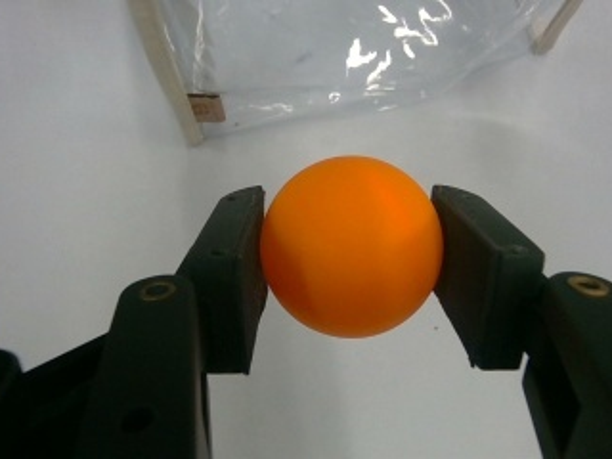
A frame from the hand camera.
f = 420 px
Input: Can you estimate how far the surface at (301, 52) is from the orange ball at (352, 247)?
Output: Approximately 23.4 cm.
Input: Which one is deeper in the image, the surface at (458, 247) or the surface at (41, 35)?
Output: The surface at (41, 35).
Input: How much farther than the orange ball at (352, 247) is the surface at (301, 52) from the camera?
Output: Approximately 19.7 cm.
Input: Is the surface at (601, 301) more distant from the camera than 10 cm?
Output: No.
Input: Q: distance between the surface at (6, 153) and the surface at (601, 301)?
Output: Approximately 34.6 cm.
